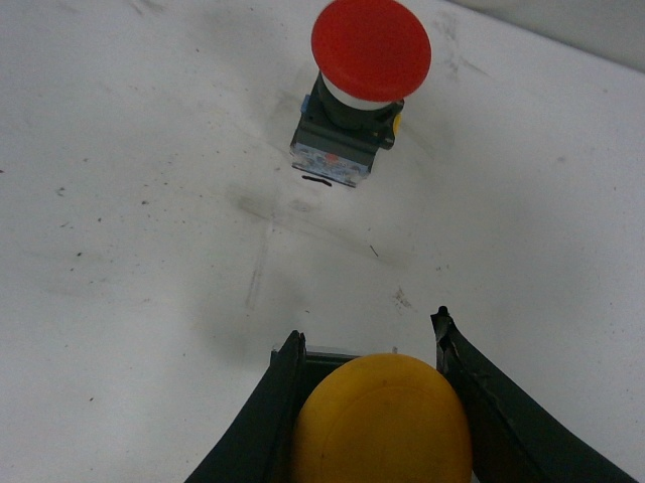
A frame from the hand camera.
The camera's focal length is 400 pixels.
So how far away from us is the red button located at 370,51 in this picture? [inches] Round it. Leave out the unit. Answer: 5
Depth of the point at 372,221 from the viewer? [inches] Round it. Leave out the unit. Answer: 7
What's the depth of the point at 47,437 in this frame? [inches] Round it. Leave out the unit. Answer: 6
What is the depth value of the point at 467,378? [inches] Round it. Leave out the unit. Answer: 3
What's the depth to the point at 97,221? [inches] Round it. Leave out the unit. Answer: 7
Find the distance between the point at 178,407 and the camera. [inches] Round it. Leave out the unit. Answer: 6
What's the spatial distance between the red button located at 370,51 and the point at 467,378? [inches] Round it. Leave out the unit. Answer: 4
